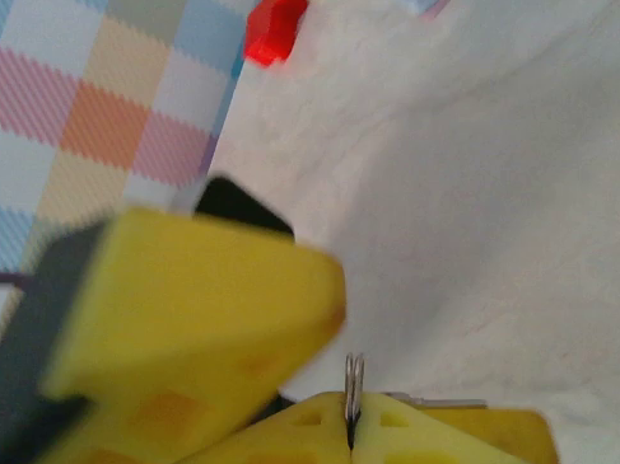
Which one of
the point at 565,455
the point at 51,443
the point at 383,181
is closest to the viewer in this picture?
the point at 51,443

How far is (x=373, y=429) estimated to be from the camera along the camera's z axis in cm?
7.5

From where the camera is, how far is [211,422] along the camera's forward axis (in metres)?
0.07

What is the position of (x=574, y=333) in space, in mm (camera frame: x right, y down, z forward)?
(121, 47, 220)

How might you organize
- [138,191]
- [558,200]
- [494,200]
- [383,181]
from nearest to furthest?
[558,200] → [494,200] → [383,181] → [138,191]

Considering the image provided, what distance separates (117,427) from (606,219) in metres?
0.23

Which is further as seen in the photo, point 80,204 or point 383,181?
point 80,204

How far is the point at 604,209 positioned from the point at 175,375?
224mm

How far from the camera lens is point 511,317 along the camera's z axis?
0.25 m

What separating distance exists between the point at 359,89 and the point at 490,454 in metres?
0.38

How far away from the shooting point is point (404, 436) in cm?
7.3

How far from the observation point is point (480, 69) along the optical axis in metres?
0.31

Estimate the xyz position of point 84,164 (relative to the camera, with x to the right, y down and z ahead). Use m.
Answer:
(-0.280, -0.084, 0.641)

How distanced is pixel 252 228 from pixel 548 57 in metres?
0.20

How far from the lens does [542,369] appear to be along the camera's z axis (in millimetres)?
228

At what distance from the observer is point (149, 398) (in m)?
0.06

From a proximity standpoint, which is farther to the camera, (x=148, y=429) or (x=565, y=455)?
(x=565, y=455)

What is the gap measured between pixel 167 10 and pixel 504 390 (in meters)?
0.63

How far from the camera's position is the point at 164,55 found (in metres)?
0.67

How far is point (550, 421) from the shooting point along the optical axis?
0.22 meters

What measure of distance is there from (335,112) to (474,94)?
15.4 cm

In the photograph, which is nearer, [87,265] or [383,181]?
[87,265]

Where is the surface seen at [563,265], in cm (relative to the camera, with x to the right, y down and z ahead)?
(12.2, 1.6, 23.3)
